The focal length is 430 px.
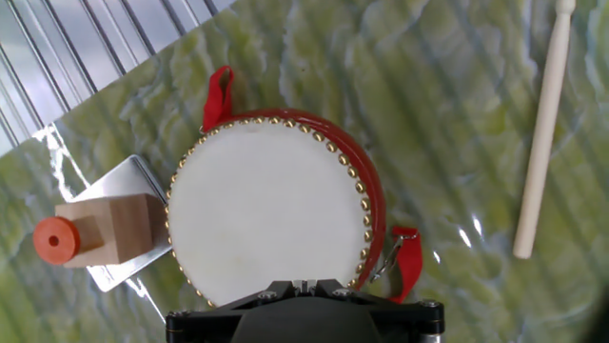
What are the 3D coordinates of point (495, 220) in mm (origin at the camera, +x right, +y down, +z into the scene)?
(174, 40, 402)

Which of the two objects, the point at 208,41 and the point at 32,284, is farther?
the point at 32,284

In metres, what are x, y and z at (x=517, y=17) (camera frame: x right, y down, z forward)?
(0.184, -0.141, 0.380)

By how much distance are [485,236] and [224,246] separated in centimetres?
24.3

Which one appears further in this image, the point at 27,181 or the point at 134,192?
the point at 27,181

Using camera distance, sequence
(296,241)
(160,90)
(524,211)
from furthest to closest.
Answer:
1. (160,90)
2. (524,211)
3. (296,241)

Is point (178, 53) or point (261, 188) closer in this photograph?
point (261, 188)

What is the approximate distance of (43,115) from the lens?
1.587ft

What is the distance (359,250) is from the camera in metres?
0.318

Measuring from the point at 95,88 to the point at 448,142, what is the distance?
37.3 centimetres

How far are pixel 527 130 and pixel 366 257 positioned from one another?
7.77 inches

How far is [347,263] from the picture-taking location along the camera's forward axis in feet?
1.047

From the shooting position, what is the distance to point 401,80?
1.327 ft

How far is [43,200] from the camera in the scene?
49.6cm

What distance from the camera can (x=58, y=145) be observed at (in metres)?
0.484

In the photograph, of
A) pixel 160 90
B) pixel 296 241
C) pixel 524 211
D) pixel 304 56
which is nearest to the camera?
pixel 296 241

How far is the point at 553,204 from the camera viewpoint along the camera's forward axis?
15.38 inches

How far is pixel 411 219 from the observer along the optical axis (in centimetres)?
41.7

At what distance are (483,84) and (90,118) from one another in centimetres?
40.5

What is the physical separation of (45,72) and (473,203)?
47.4cm

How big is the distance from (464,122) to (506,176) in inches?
2.46

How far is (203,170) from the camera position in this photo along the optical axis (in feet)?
1.090

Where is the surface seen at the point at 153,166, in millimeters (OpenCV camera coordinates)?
(-166, -12, 463)
